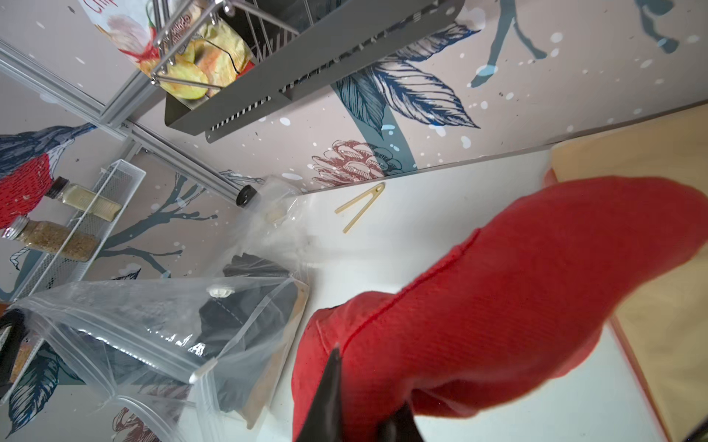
Q: What's the camera depth reading for pixel 309,234?
A: Pixel 309,234 sits about 66.3 centimeters away.
Q: What's the camera depth reading for pixel 367,252?
A: Pixel 367,252 sits about 53.9 centimeters away.
Q: What's the camera depth reading for pixel 394,177?
A: Pixel 394,177 sits about 62.6 centimeters away.
